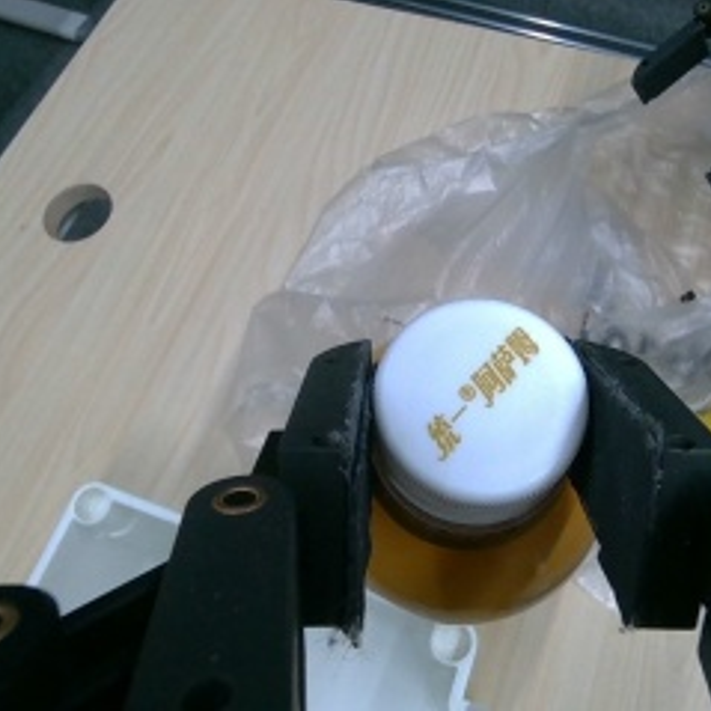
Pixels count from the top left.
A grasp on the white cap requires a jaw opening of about 1.2 in.
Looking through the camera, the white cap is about 3.6 in away.
